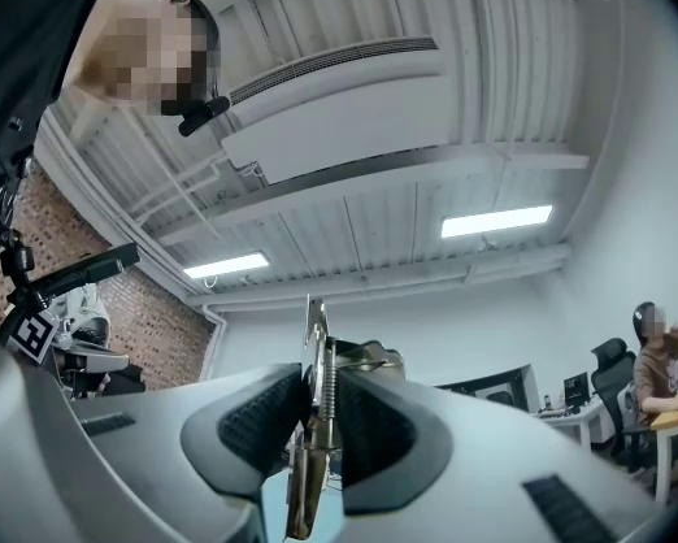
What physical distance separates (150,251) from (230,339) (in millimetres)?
1794

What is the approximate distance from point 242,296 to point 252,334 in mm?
726

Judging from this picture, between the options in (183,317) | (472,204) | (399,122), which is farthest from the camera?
(183,317)

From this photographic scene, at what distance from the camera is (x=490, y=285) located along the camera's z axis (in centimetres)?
245.2

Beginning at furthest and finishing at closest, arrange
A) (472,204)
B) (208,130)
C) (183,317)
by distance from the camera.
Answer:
1. (183,317)
2. (472,204)
3. (208,130)

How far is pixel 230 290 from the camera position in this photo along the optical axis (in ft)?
9.618

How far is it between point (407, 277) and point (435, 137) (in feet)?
4.536

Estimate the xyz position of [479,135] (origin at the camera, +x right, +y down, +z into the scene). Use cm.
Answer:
(124.2, -114.1, 129.8)

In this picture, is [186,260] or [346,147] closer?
[346,147]

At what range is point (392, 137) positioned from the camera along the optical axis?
1124 mm

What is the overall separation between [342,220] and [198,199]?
1.596 m

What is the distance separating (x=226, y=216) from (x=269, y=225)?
1.810ft

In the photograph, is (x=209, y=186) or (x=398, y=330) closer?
(x=209, y=186)

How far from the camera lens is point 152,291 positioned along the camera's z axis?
2002mm

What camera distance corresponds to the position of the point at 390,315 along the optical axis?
259.0 cm

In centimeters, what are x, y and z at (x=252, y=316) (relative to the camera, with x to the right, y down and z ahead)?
(-140.8, 75.0, 300.0)

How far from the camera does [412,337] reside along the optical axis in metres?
2.355

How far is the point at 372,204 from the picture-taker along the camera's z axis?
1919 millimetres

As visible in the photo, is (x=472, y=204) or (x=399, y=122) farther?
(x=472, y=204)

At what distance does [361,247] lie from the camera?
2411 millimetres

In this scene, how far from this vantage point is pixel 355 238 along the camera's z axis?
2289 millimetres

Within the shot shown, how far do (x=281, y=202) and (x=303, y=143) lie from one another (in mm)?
526

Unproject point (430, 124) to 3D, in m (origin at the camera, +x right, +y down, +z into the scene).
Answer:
(0.619, -0.949, 1.044)
